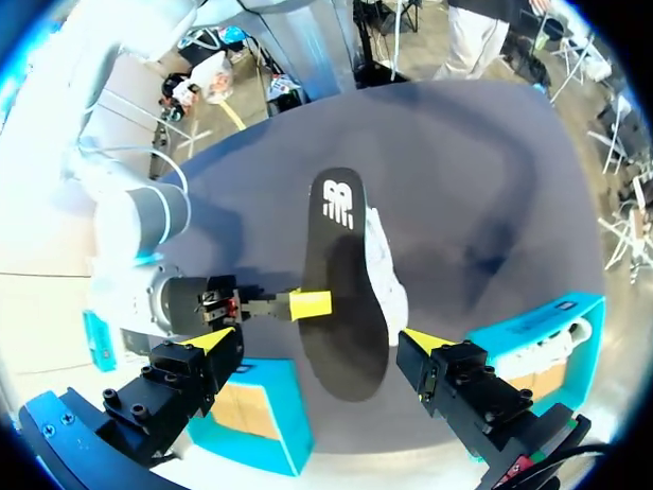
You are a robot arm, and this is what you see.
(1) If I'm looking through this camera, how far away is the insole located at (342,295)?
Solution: approximately 8 inches
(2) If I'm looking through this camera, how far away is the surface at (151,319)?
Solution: approximately 7 inches
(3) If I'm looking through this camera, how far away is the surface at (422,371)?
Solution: approximately 3 inches
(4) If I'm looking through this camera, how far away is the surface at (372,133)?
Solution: approximately 19 inches
